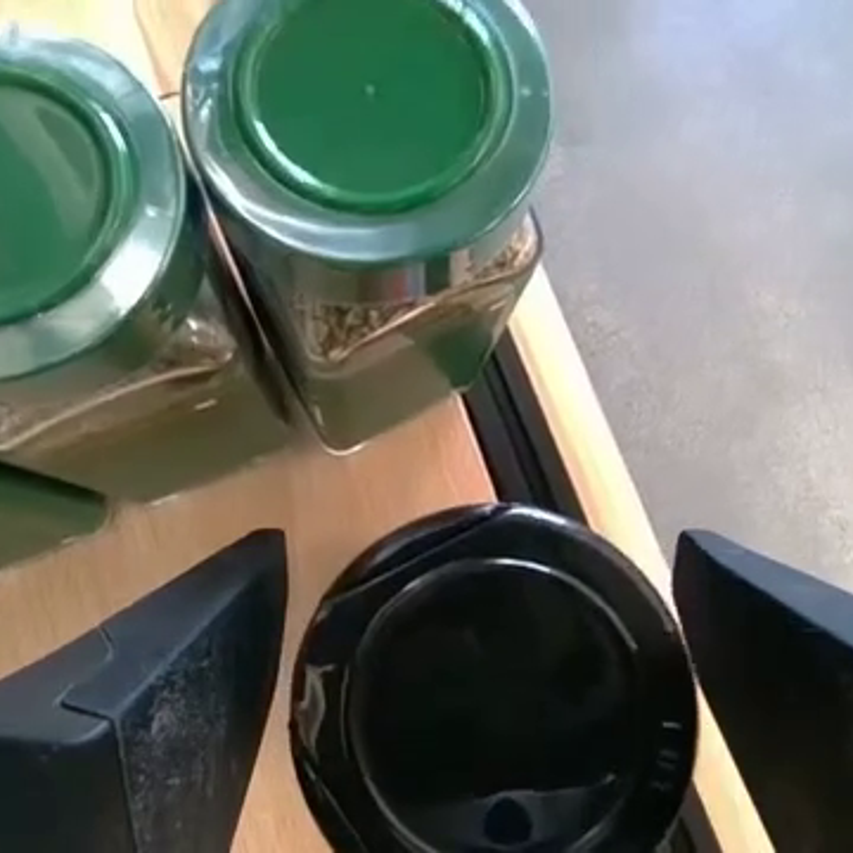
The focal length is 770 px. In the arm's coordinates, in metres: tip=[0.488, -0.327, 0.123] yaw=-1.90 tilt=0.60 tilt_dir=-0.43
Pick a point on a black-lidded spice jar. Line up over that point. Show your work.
Black-lidded spice jar: at (494, 676)
Going straight down, the gripper lands at: (488, 565)
Error right in the image ≈ -0.004 m
Error up in the image ≈ -0.014 m
Image right, in the arm's axes = (cos(yaw), sin(yaw)) = (cos(-1.90), sin(-1.90)) = (-0.323, -0.946)
Image up, in the arm's axes = (-sin(yaw), cos(yaw)) = (0.946, -0.323)
Move = error right * image right + error up * image up = -0.004 * (-0.323, -0.946) + (-0.014) * (0.946, -0.323) = (-0.012, 0.008) m
New position = tip + move = (0.488, -0.327) + (-0.012, 0.008) = (0.476, -0.319) m
Length of the move = sqrt((-0.012)^2 + 0.008^2) = 0.014 m
Lined up before the move (within 0.02 m)? 0.014 < 0.02, so yes
